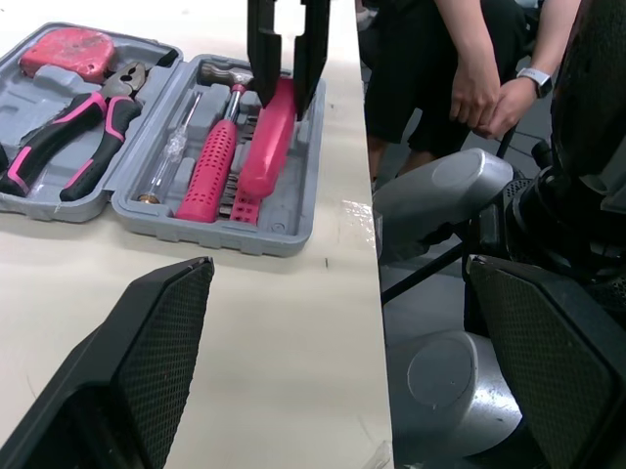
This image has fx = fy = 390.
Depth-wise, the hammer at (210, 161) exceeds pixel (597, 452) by 20 centimeters.
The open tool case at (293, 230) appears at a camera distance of 24 centimeters.
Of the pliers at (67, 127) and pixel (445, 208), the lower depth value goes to the pliers at (67, 127).
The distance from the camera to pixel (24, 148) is 23 centimeters.
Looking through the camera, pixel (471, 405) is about 25 centimeters away.
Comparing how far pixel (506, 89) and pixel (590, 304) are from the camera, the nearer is pixel (590, 304).
